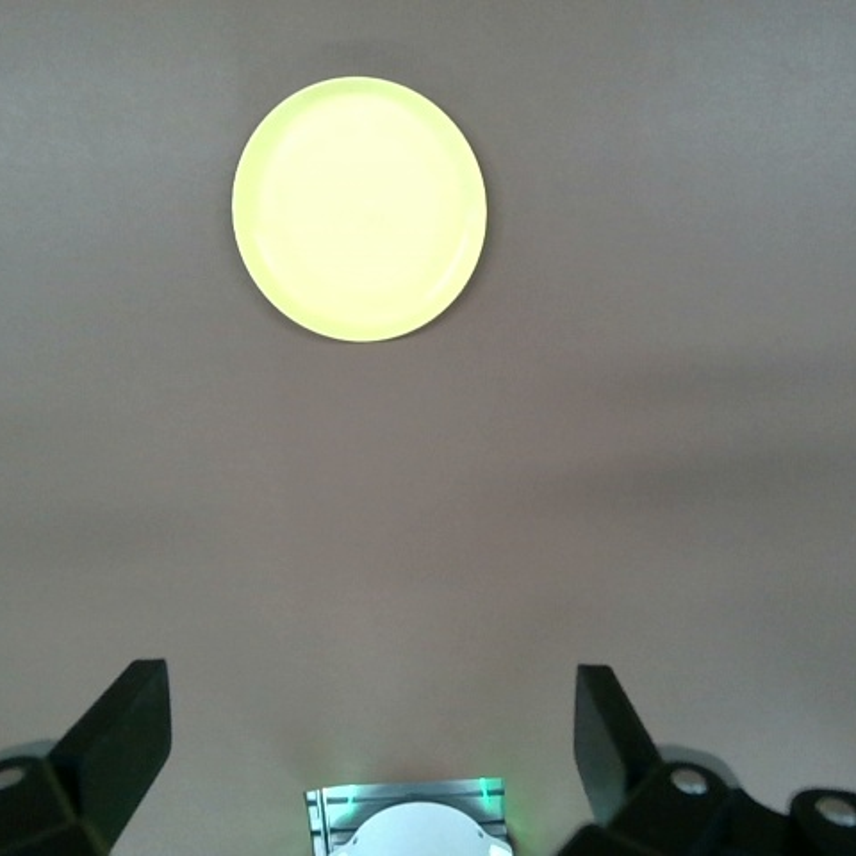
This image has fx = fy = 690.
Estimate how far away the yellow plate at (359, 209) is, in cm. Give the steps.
Real size ~ 18.7 cm
Opposite edges: (360, 77), (360, 341)
Size in the image = 341 - 77 = 264 px
Depth = focal length * real size / size in the image = 690 * 18.7 / 264 = 48.9 cm
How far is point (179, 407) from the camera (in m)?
0.559
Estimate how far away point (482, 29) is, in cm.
48.3
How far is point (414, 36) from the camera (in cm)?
48.4
